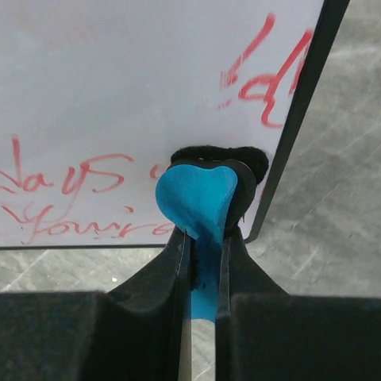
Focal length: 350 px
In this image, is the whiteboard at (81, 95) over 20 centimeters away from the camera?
nope

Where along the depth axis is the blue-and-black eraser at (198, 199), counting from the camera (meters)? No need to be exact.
Maybe 0.12 meters.

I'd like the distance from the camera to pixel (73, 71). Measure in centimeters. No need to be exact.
It's 10 centimeters away.

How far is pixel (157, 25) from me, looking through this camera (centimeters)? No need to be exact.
It's about 8 centimeters away.

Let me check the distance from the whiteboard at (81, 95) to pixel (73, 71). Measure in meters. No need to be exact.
I get 0.01 meters.

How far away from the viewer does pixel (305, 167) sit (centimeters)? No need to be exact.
Roughly 23 centimeters from the viewpoint.

